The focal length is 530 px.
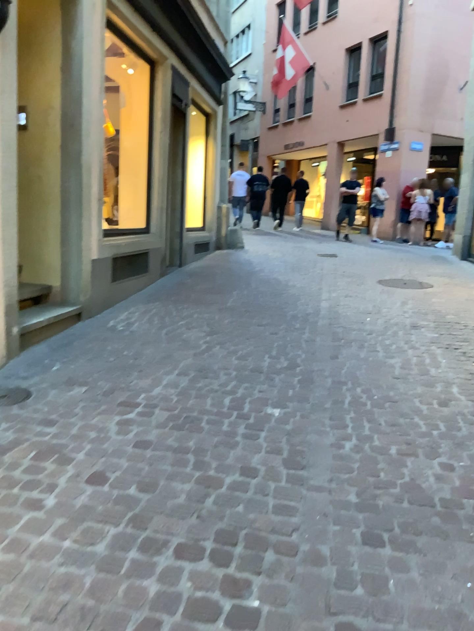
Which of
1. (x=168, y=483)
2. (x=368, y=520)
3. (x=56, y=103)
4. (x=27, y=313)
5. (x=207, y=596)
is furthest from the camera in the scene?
(x=56, y=103)

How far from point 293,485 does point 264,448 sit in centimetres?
33

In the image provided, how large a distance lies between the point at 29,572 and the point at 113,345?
235 cm

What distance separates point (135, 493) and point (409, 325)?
353 cm

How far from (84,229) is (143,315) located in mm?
914

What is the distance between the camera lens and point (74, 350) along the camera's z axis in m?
3.77

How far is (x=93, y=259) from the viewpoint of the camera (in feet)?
15.2

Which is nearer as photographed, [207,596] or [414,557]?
[207,596]

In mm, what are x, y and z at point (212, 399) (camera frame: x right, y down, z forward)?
(-139, 531, 3070)

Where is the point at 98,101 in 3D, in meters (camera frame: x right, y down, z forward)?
(-1.14, -1.73, 4.38)

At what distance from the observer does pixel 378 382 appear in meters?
3.44

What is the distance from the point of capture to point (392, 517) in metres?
2.01

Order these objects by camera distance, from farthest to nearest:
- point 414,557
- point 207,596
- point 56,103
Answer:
1. point 56,103
2. point 414,557
3. point 207,596

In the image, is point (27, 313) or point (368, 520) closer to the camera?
point (368, 520)

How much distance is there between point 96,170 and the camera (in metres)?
4.48

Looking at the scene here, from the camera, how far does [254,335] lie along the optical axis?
14.4ft

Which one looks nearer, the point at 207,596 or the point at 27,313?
the point at 207,596

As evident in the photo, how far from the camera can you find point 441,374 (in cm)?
361

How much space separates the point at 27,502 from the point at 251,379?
1690 mm

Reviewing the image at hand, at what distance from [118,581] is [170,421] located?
3.79 feet

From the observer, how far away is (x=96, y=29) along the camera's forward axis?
13.8 ft

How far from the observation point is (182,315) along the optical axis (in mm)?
4836

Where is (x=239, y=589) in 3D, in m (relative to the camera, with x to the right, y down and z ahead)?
(0.01, 0.87, 1.63)
